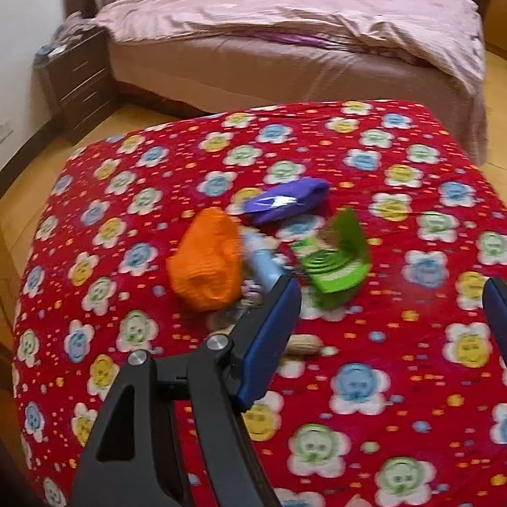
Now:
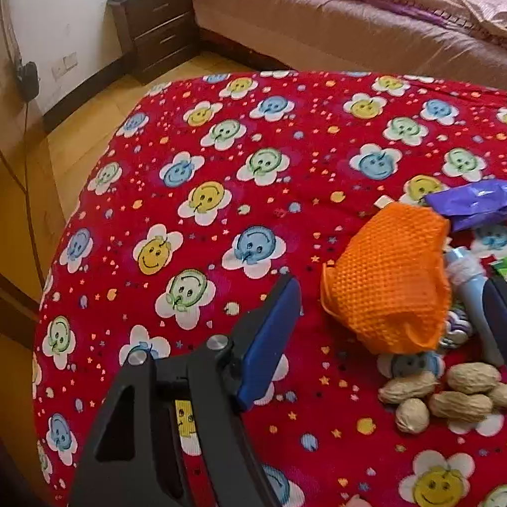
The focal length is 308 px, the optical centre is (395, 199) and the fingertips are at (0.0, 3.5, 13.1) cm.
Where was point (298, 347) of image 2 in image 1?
[160, 316]
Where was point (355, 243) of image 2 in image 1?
[183, 240]
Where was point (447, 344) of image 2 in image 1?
[247, 303]
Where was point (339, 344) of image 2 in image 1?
[183, 311]
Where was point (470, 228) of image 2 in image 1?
[274, 220]
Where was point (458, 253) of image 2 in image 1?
[254, 238]
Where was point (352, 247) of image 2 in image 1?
[182, 243]
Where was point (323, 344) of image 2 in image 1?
[174, 311]
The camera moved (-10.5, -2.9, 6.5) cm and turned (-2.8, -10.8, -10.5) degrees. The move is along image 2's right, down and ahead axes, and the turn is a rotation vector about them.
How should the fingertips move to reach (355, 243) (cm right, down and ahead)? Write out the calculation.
Same point in image 1: (183, 240)
Lens distortion: too large to triangulate
Depth: about 15.9 cm
Right of the camera = (x - centre x) * depth / focal length = (355 - 395) * 15.9 / 308 = -2.1 cm
Down from the camera = (y - centre y) * depth / focal length = (243 - 199) * 15.9 / 308 = 2.3 cm
From the fingertips = (right, down, depth) - fingertips = (-2.1, 2.3, 15.9) - (0.0, 3.5, 13.1) = (-2.1, -1.2, 2.8) cm
If I closed now, would that point be between the fingertips? no
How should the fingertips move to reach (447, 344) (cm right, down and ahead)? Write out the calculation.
Same point in image 1: (247, 303)
Lens distortion: too large to triangulate
Depth: about 14.9 cm
Right of the camera: about 2.8 cm
Down from the camera: about 7.7 cm
From the fingertips = (right, down, depth) - fingertips = (2.8, 7.7, 14.9) - (0.0, 3.5, 13.1) = (2.8, 4.2, 1.8) cm
If I closed now, would that point be between the fingertips? no
